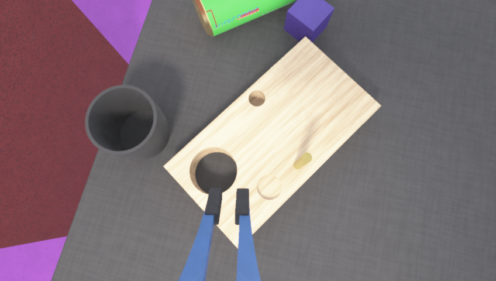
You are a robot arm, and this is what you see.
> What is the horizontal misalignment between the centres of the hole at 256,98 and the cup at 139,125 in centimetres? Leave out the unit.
13
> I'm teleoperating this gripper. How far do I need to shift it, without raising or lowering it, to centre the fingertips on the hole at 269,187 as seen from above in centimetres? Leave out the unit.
3
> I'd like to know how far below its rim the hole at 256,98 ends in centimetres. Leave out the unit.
2
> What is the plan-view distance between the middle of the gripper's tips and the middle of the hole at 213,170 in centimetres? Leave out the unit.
4
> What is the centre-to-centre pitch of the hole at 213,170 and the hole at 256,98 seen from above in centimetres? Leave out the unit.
9
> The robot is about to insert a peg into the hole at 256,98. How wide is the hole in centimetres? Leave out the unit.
2
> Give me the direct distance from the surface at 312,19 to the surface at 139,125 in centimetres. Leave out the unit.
23
